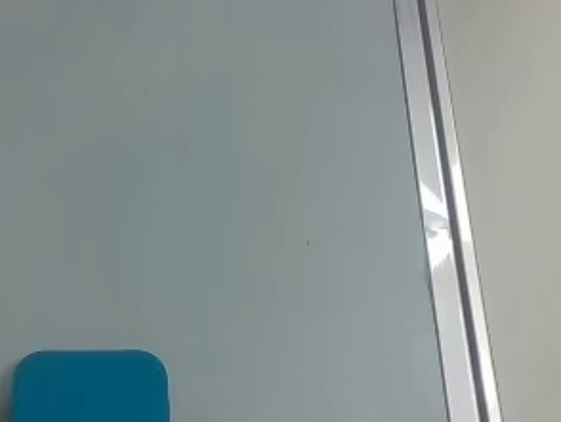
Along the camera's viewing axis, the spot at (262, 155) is 476 millimetres out.
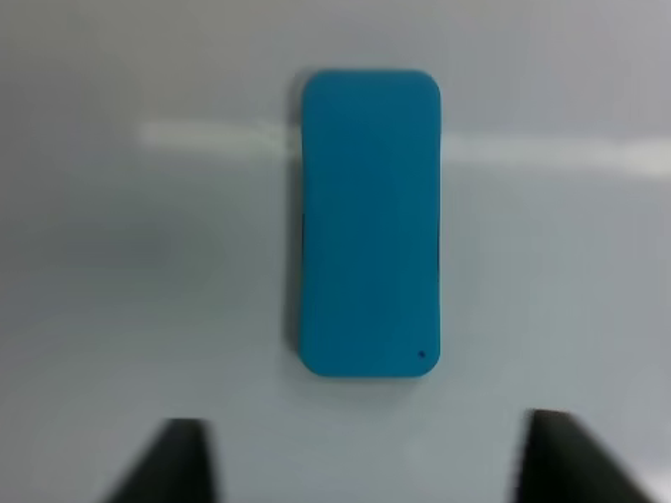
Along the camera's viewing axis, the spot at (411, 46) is 356 millimetres out.
